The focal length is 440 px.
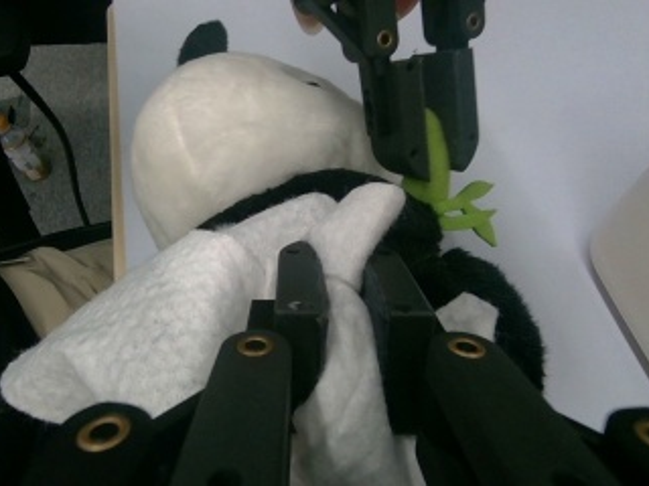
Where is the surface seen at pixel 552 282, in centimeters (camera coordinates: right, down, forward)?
(13.9, 2.4, 28.1)

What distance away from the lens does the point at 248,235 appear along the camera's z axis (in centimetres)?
11.2

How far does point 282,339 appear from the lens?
0.235 feet

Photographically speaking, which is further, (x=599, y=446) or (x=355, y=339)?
(x=355, y=339)

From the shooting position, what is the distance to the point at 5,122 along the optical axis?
1.007m

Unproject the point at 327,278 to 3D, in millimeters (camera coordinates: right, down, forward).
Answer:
(0, 8, 98)

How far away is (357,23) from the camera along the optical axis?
0.440 feet

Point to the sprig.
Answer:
(457, 209)

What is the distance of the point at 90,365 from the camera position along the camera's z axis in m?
0.083

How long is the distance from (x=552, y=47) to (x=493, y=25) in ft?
0.181

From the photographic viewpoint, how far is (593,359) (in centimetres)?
25.6

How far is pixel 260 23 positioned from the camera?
41.3 cm

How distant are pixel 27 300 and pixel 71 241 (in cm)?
14.2

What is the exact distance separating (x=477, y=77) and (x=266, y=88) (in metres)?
0.264

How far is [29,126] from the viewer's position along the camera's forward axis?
1242 millimetres

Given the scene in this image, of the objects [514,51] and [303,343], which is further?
[514,51]

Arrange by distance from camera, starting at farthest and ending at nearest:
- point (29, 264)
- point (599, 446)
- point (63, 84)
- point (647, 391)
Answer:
point (63, 84), point (29, 264), point (647, 391), point (599, 446)

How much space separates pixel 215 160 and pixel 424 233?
0.264 ft
